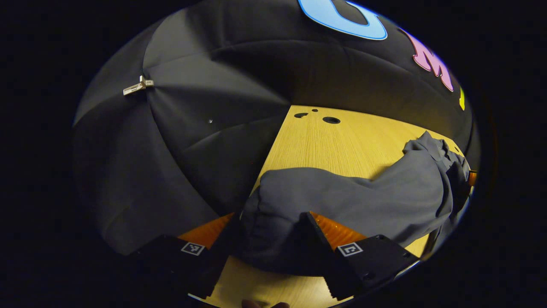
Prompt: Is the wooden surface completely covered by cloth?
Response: No, parts of it are bare.

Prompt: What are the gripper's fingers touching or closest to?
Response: They are at a dark grey piece of fabric, though it's not clear whether they are gripping it.

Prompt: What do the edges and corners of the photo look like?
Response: They are black, with the scene showing inside a rounded, fisheye-like view.

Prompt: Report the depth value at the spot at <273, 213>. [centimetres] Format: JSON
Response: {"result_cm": 14}

